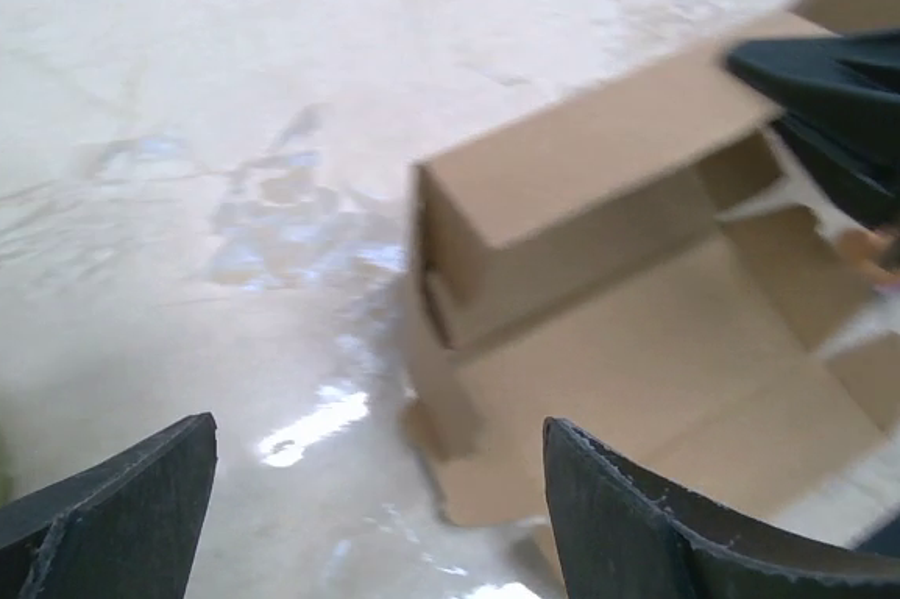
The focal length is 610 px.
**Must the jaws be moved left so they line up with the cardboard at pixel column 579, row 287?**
no

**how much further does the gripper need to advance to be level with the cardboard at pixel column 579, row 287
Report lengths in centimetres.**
about 15.2 centimetres

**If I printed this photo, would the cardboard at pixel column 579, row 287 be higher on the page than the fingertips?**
yes

